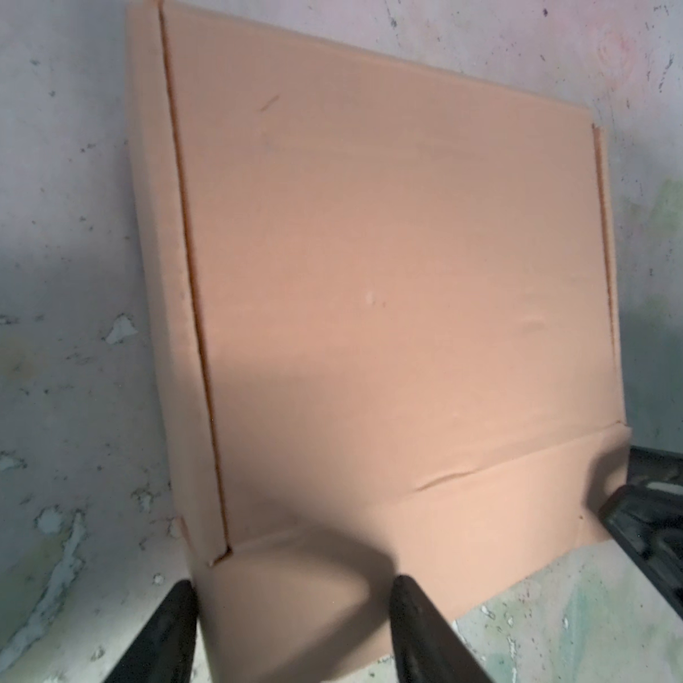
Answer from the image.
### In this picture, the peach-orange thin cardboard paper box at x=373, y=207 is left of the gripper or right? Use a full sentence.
For alignment with the peach-orange thin cardboard paper box, the direction of travel is right.

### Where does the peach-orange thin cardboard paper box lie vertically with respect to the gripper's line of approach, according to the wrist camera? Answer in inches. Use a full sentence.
In the wrist camera image, the vertical offset of the peach-orange thin cardboard paper box from the gripper's pointing line is 3.1 inches up.

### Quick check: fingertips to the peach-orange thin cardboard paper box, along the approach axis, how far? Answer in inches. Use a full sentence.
The fingertips would draw even with the peach-orange thin cardboard paper box after a forward move of 1.6 inches.

